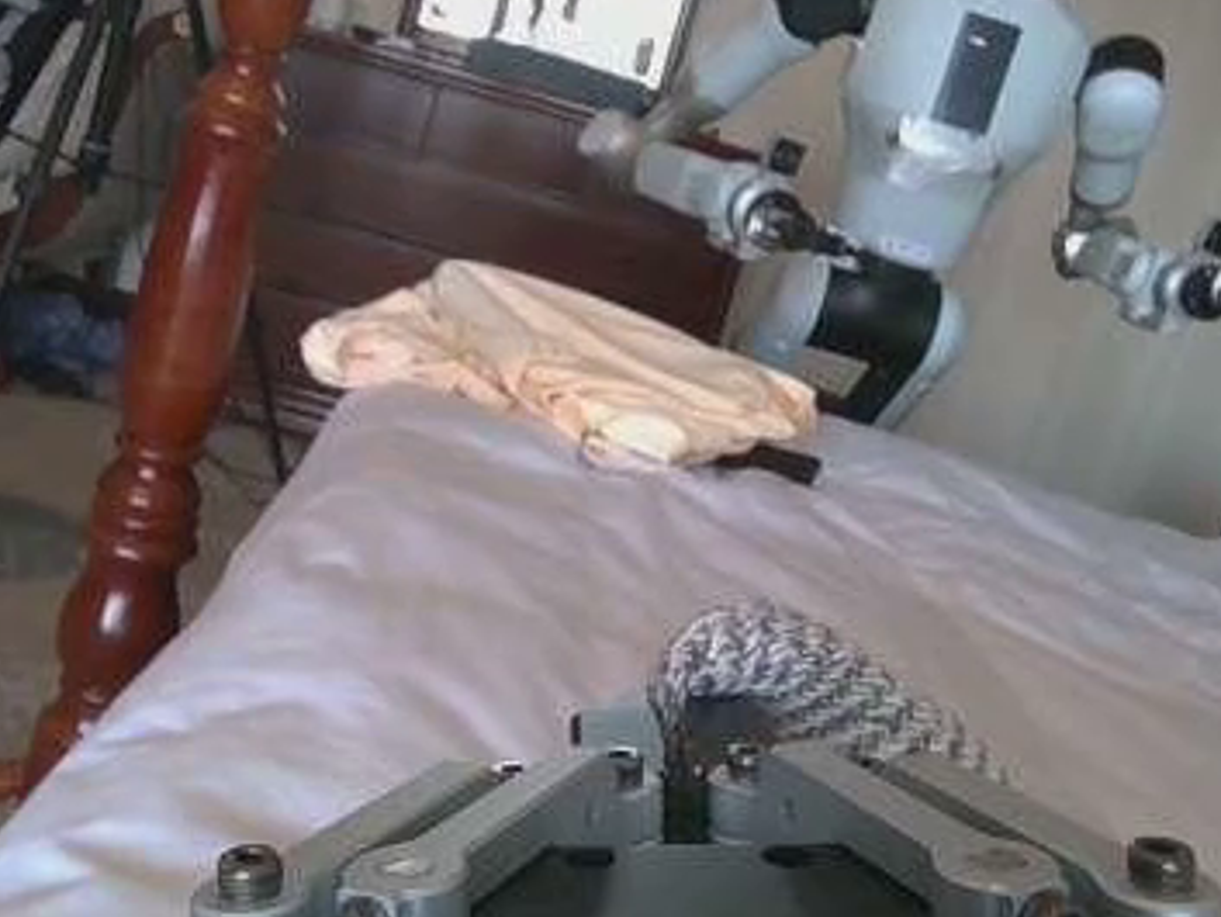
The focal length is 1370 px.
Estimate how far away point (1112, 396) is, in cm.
364.3
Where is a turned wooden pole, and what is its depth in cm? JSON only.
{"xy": [122, 607], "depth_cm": 122.5}
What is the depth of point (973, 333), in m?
3.63
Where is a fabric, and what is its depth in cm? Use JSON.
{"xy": [624, 382], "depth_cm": 128.6}
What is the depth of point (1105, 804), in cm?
77.3
